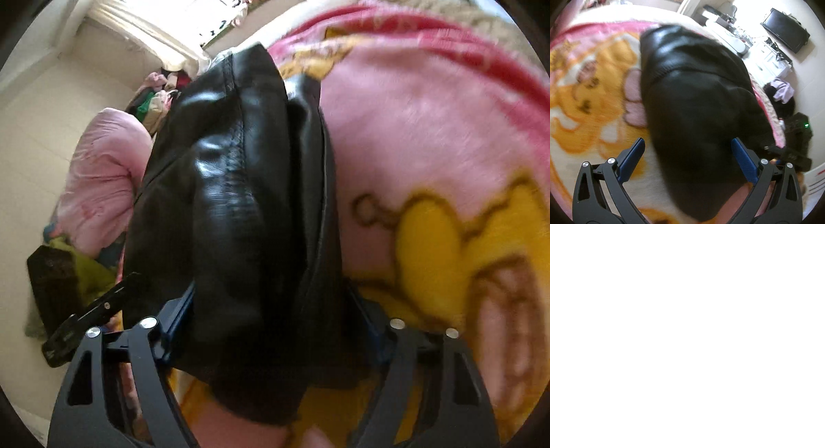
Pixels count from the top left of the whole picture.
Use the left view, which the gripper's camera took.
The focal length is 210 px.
The pink pillow near 103,179 is farther from the camera than the surface at 301,355 by 22.1 in.
The surface at 343,218 is farther from the camera than the surface at 308,302 by 1.4 in.
The surface at 268,145 is farther from the camera than the surface at 177,336 by 1.1 in.
Between the surface at 216,369 and the surface at 139,110, the lens is nearest to the surface at 216,369.
